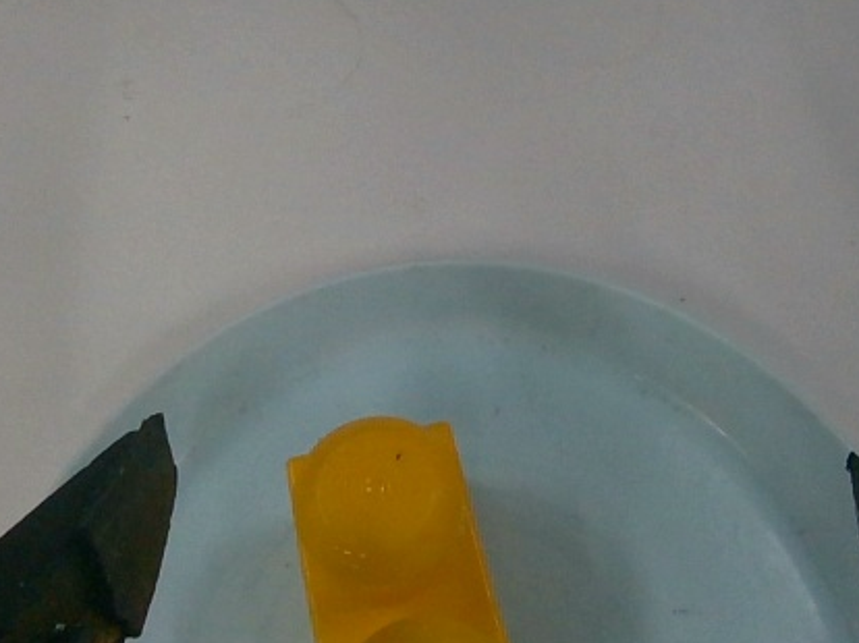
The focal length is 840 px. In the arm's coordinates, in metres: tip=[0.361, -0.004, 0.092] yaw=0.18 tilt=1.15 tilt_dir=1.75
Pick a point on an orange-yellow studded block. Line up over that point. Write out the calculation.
Orange-yellow studded block: at (403, 585)
Spot straight below the gripper: (506, 573)
Gap right in the picture ≈ -0.015 m
Gap up in the picture ≈ -0.005 m
Picture right, in the arm's axes = (cos(yaw), sin(yaw)) = (cos(0.18), sin(0.18)) = (0.984, 0.179)
Picture up, in the arm's axes = (-sin(yaw), cos(yaw)) = (-0.179, 0.984)
Move = gap right × picture right + gap up × picture up = -0.015 × (0.984, 0.179) + (-0.005) × (-0.179, 0.984) = (-0.014, -0.008) m
Goal = tip + move = (0.361, -0.004) + (-0.014, -0.008) = (0.347, -0.012) m
Distance to move = √((-0.014)² + (-0.008)²) = 0.016 m
Already lined up (within 0.02 m)? 0.016 < 0.02, so yes
